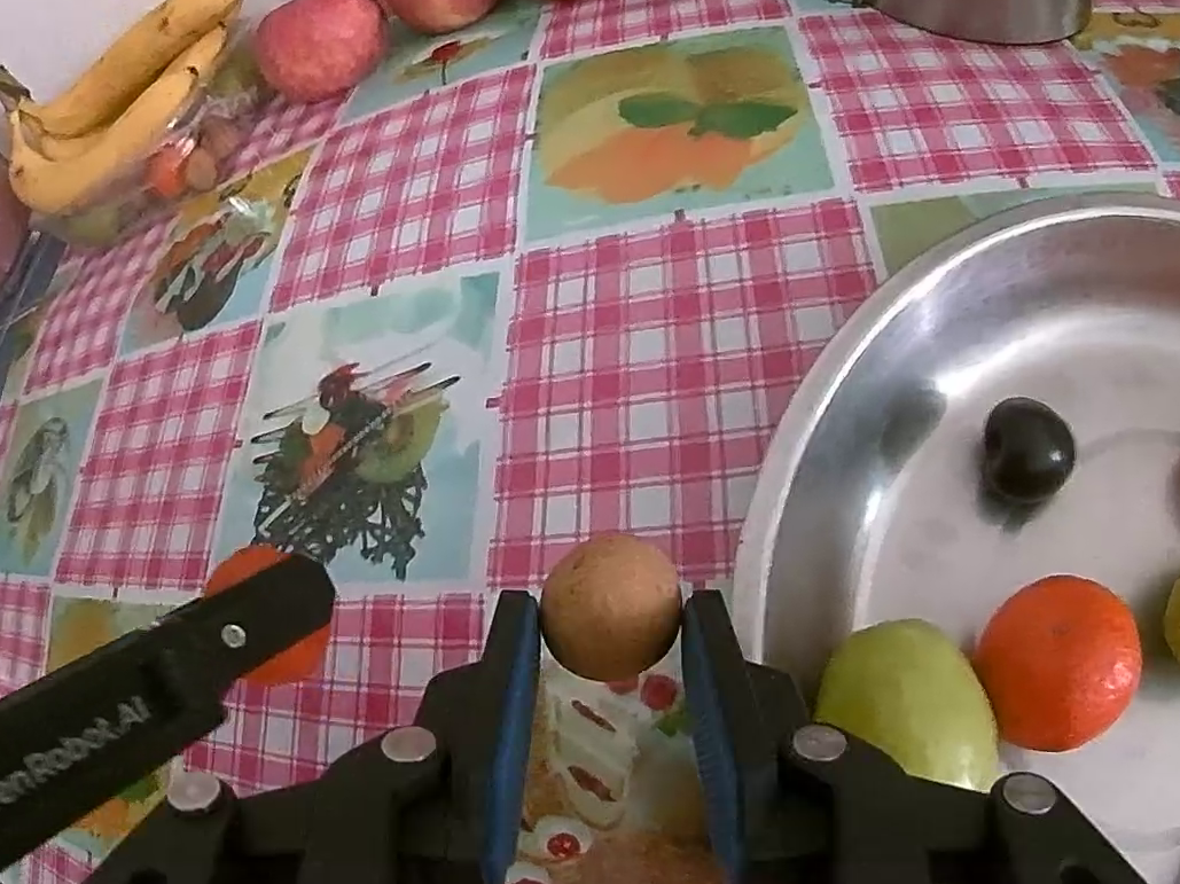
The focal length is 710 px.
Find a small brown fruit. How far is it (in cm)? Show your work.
Position in the image: (615, 593)
Opposite edges: (611, 533), (611, 681)
Apparent size = 681 - 533 = 148 px
Real size: about 2.7 cm
Depth = focal length * real size / apparent size = 710 * 2.7 / 148 = 13.0 cm
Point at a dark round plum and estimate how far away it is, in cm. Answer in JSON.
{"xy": [1029, 447], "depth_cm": 15.1}
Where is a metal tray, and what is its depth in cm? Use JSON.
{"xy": [1124, 313], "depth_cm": 16.4}
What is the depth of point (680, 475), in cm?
19.7
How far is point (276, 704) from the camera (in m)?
0.203
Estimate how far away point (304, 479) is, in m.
0.239
